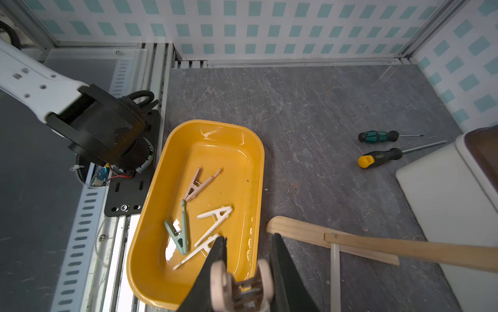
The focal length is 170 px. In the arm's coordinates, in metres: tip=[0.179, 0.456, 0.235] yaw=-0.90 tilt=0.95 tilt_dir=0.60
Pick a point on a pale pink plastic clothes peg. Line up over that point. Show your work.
Pale pink plastic clothes peg: at (237, 283)
Where the gripper would land: (232, 250)
Gap right in the image ≈ -0.005 m (measured parallel to the ground, though from here the point appears right of the landing spot)
Gap up in the image ≈ -0.013 m
Image right, in the arm's axes = (cos(yaw), sin(yaw)) = (cos(-0.90), sin(-0.90)) = (0.622, -0.783)
Image up, in the arm's axes = (-sin(yaw), cos(yaw)) = (0.783, 0.622)
Move = gap right × image right + gap up × image up = -0.005 × (0.622, -0.783) + (-0.013) × (0.783, 0.622) = (-0.013, -0.004) m
Target = tip + move = (0.179, 0.456) + (-0.013, -0.004) = (0.166, 0.452) m
Length of the move = √((-0.013)² + (-0.004)²) = 0.014 m
Already lined up (within 0.02 m)? 0.014 < 0.02, so yes
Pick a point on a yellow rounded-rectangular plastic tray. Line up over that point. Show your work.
Yellow rounded-rectangular plastic tray: at (259, 167)
Where the gripper would land: (232, 250)
Gap right in the image ≈ 0.037 m
Gap up in the image ≈ 0.111 m
Image right, in the arm's axes = (cos(yaw), sin(yaw)) = (cos(-0.90), sin(-0.90)) = (0.622, -0.783)
Image up, in the arm's axes = (-sin(yaw), cos(yaw)) = (0.783, 0.622)
Move = gap right × image right + gap up × image up = 0.037 × (0.622, -0.783) + 0.111 × (0.783, 0.622) = (0.110, 0.040) m
Target = tip + move = (0.179, 0.456) + (0.110, 0.040) = (0.289, 0.496) m
Length of the move = √(0.110² + 0.040²) = 0.117 m
Already lined up (within 0.02 m)? 0.117 ≥ 0.02, so no
